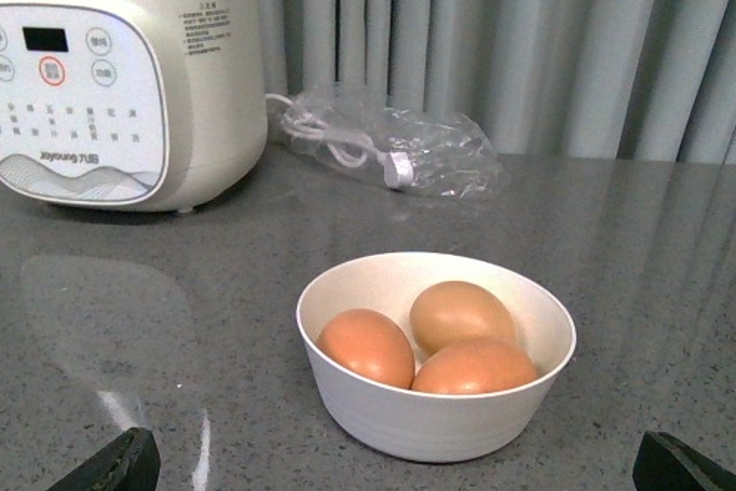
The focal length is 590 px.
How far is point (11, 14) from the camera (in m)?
0.372
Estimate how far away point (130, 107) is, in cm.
39.0
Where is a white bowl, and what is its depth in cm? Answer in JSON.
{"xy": [420, 426], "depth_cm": 21.9}
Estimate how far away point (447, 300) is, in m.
0.276
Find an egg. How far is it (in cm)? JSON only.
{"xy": [358, 337], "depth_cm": 24.7}
